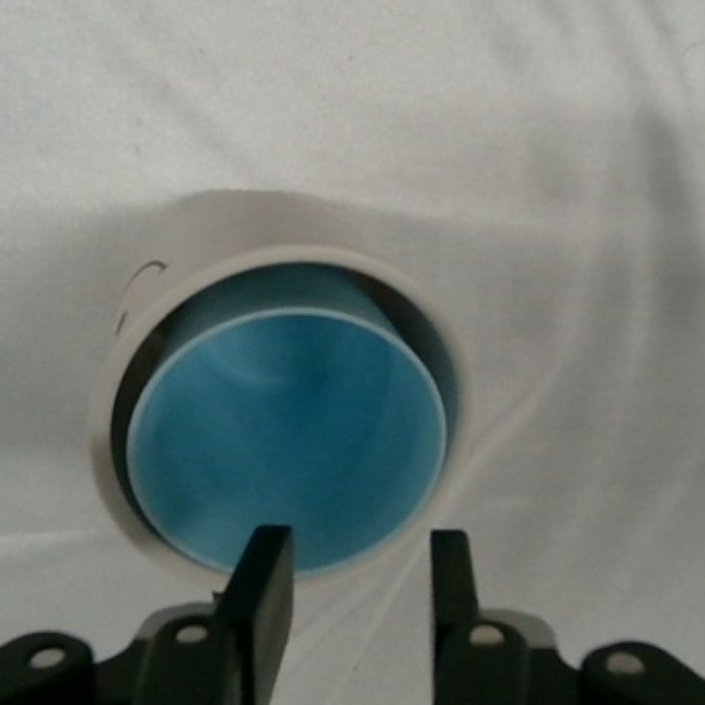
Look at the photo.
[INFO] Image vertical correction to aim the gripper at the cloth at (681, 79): up
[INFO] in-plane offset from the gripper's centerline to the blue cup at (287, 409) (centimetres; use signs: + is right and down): [-3.0, -1.7]
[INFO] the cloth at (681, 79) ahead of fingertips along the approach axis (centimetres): 13.7
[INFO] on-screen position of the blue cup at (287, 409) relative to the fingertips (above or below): above
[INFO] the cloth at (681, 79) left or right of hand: right
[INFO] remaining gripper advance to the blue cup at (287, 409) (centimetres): 9.7
